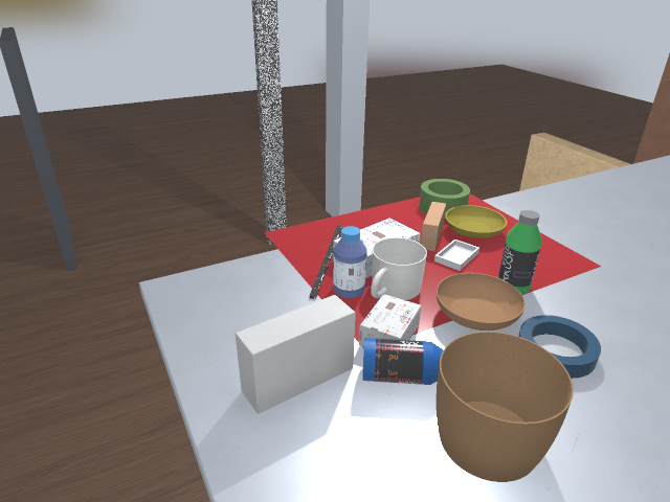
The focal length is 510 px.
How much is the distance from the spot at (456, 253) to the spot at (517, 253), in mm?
155
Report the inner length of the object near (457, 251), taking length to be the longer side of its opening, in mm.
72
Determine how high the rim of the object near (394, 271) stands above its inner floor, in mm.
67
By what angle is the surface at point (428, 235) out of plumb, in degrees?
0
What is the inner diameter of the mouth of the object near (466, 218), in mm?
115
